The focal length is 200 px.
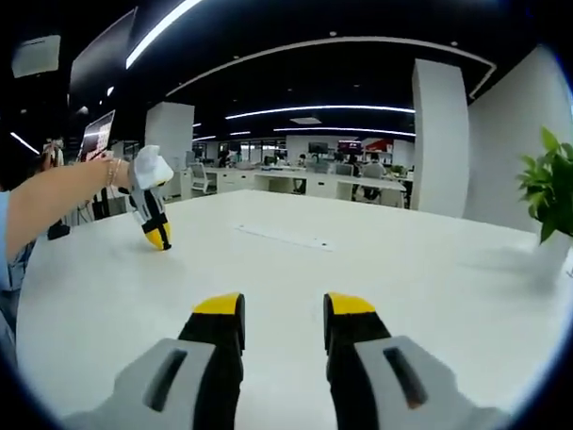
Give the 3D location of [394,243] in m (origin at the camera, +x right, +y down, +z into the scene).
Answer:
(0.275, 0.075, 0.452)

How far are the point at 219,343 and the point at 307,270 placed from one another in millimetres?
279

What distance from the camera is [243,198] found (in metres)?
0.920

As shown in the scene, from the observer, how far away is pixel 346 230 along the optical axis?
0.538 metres

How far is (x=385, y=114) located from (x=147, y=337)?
498.3 cm

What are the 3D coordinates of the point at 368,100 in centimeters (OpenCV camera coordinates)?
(177.5, -244.2, 348.3)

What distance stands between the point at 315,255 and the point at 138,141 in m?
5.910

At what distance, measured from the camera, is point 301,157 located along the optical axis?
4.373m

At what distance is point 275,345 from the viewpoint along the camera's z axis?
173 mm

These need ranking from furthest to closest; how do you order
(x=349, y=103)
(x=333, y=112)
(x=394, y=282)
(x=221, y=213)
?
(x=333, y=112) → (x=349, y=103) → (x=221, y=213) → (x=394, y=282)

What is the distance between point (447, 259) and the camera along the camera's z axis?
0.345m

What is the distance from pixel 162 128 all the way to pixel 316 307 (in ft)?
17.226

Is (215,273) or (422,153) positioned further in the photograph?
(422,153)

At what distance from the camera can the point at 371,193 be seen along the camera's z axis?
3.572 metres

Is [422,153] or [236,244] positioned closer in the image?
[236,244]

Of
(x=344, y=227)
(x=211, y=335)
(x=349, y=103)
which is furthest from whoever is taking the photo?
(x=349, y=103)

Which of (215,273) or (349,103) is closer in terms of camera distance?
(215,273)

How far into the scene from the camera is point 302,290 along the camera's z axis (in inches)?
10.73

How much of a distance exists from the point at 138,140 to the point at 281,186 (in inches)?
172.02

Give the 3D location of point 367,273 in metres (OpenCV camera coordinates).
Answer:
(0.141, 0.103, 0.317)

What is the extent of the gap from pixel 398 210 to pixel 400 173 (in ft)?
10.948

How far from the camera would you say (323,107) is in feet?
13.069

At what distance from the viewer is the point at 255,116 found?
440.6 cm
